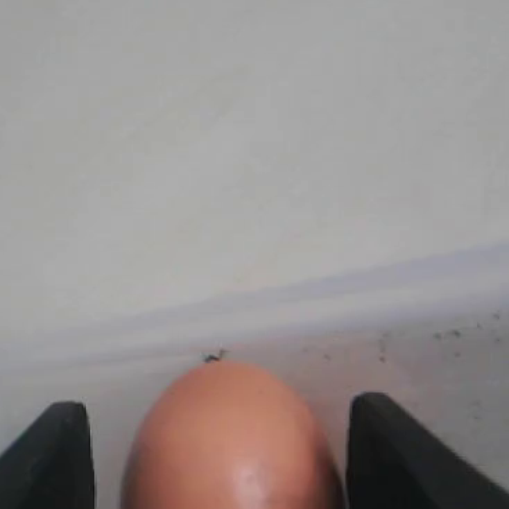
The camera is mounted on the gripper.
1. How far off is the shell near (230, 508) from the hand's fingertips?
Distance is 0.6 inches.
